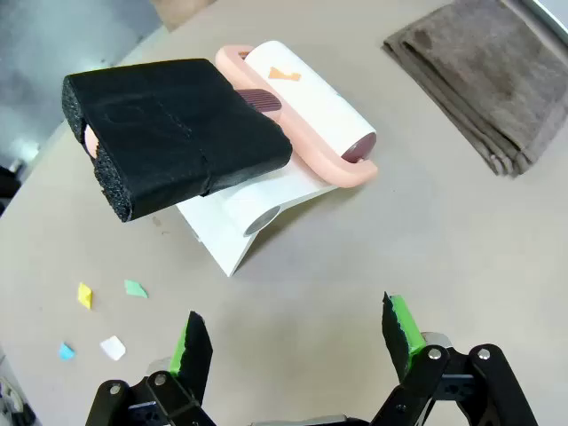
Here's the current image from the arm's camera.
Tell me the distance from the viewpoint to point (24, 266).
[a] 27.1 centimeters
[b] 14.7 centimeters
a
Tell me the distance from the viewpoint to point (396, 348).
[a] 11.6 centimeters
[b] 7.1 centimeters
a
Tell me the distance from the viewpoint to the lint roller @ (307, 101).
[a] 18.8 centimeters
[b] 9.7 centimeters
a
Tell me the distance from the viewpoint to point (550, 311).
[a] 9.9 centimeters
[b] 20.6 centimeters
b
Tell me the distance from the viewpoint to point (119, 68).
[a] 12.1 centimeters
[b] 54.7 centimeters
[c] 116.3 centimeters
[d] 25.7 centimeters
a
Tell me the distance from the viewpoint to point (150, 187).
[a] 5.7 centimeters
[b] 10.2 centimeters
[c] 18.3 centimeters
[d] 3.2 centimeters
b
